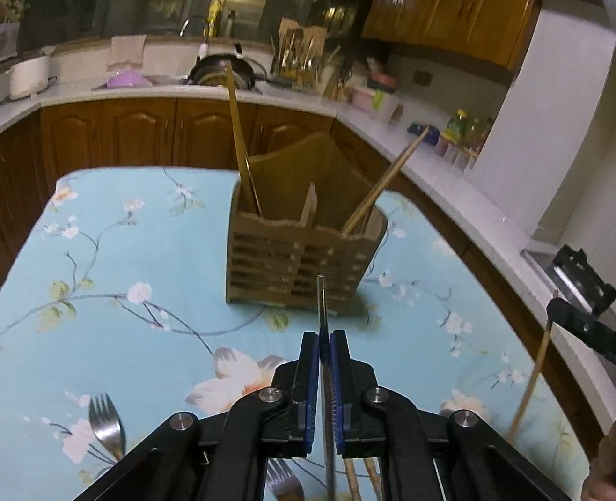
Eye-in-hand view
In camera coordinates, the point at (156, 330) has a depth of 256 millimetres.
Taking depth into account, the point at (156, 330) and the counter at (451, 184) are 842 millimetres apart.
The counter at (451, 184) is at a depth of 786 millimetres.
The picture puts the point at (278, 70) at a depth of 1333 millimetres.
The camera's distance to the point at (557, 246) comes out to 754 millimetres.
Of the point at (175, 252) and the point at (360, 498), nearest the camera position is the point at (360, 498).
